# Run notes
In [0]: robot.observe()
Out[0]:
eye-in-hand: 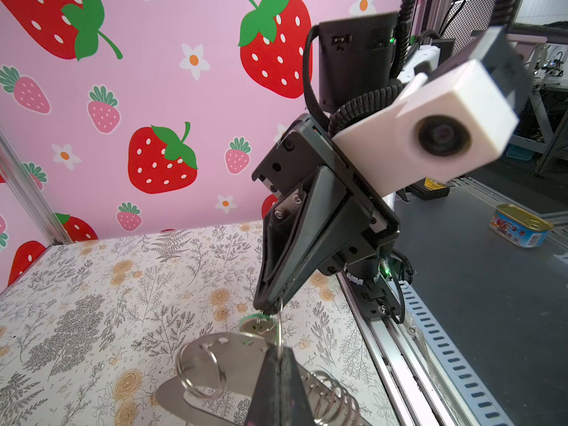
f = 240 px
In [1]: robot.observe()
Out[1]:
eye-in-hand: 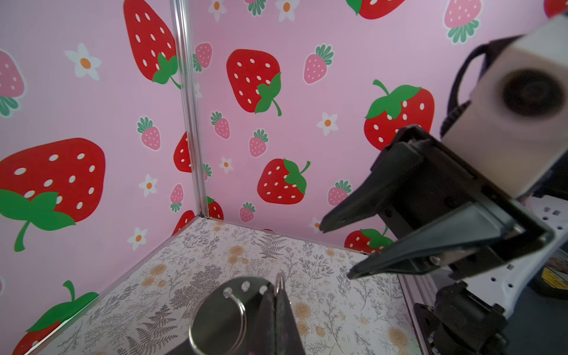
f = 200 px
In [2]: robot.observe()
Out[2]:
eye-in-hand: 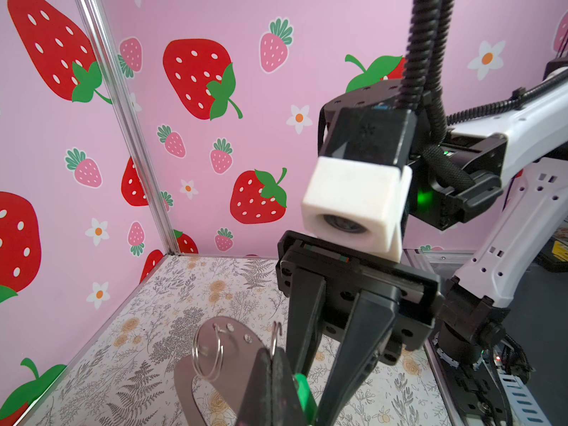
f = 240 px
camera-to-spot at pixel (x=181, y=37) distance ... 56.2 cm
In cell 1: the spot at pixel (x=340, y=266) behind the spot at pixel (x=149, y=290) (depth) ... 8.9 cm
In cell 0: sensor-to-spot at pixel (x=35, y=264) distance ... 58.1 cm
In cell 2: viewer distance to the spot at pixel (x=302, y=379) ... 11.2 cm
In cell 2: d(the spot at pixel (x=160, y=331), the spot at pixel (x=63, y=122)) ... 48.5 cm
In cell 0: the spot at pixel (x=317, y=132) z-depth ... 15.7 cm
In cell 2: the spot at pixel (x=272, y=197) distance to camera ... 70.0 cm
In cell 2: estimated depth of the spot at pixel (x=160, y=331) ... 53.1 cm
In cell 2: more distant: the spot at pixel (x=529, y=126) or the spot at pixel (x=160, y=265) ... the spot at pixel (x=160, y=265)
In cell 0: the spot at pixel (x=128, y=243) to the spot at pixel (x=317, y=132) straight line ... 64.8 cm
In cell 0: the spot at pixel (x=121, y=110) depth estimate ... 55.5 cm
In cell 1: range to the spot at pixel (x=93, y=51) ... 43.1 cm
